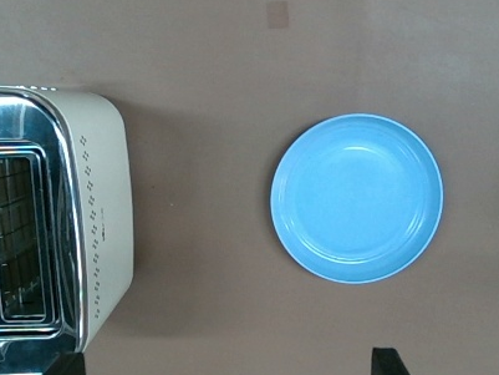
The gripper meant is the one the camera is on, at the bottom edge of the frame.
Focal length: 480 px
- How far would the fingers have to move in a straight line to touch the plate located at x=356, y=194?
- roughly 42.3 cm
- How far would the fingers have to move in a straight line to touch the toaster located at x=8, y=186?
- roughly 32.0 cm
